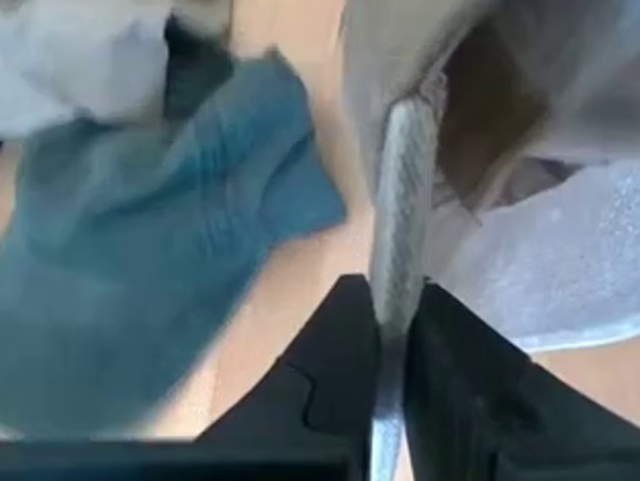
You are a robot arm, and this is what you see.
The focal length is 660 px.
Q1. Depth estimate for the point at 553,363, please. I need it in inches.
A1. Estimated at 9.6 in.

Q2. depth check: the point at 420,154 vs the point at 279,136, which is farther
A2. The point at 279,136 lies farther out.

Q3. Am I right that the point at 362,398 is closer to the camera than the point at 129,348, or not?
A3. yes

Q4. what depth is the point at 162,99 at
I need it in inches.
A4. Looks like 12.9 in.

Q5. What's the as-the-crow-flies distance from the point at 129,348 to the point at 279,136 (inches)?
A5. They're about 4.5 in apart.

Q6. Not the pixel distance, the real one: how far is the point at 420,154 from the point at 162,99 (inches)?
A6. Close to 10.5 in.

